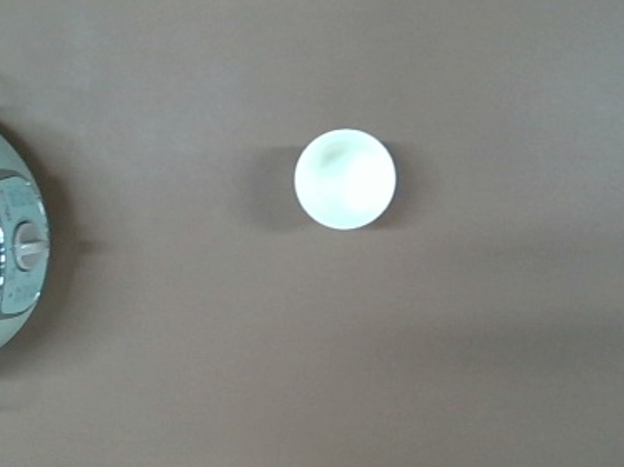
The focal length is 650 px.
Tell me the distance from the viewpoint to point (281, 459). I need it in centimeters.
About 61.5 centimeters.
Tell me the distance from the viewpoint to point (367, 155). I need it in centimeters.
About 50.9 centimeters.
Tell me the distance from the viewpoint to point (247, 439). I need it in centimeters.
About 61.4 centimeters.
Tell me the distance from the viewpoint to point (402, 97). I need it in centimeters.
About 58.2 centimeters.
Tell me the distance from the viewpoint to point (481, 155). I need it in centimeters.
About 58.5 centimeters.
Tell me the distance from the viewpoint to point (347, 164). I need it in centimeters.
About 51.6 centimeters.
